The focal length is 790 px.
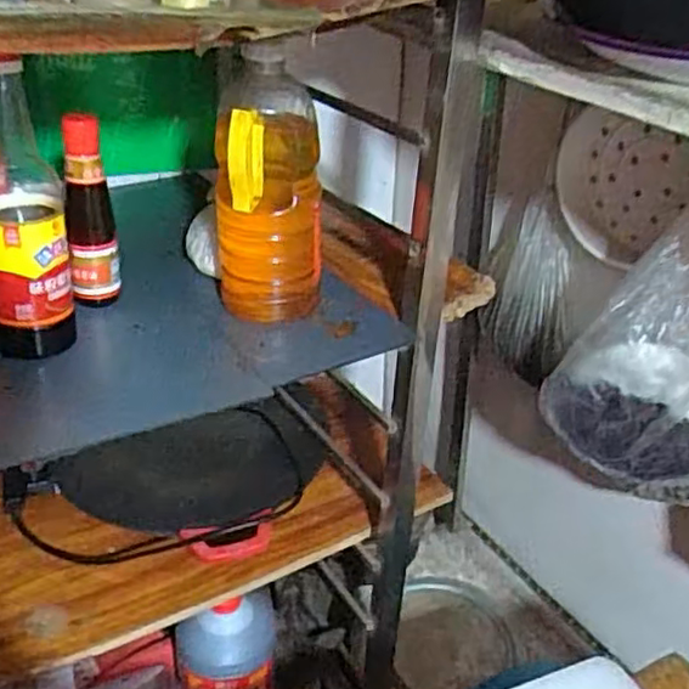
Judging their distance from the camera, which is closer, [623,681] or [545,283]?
[623,681]

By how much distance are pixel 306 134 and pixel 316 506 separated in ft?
1.659

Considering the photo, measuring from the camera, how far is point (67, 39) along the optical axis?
1.773 ft

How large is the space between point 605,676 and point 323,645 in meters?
0.505

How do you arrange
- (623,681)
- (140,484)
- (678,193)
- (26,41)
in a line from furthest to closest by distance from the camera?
(140,484), (678,193), (623,681), (26,41)

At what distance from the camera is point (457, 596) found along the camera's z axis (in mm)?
1323

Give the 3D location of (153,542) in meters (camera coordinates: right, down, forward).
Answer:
(-0.234, 0.242, 0.958)

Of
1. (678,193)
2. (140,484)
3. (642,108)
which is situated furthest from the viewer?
(140,484)

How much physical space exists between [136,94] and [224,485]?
54.0cm

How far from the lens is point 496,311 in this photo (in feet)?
3.558

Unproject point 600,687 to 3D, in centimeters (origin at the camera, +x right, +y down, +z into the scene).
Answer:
(22.8, 30.6, 70.9)

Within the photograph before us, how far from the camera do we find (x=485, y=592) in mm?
1351

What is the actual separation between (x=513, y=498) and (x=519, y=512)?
23 mm

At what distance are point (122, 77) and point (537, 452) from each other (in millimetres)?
807

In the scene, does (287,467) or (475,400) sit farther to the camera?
(475,400)

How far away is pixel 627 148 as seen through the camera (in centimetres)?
86.7

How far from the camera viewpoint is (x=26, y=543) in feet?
3.179

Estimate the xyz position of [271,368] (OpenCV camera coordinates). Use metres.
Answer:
(-0.070, 0.023, 0.752)

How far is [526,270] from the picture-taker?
102.9 centimetres

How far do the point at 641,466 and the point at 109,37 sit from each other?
0.673 m

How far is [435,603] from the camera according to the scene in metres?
1.322

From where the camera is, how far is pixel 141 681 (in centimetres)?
108.3

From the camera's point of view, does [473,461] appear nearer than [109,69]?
No
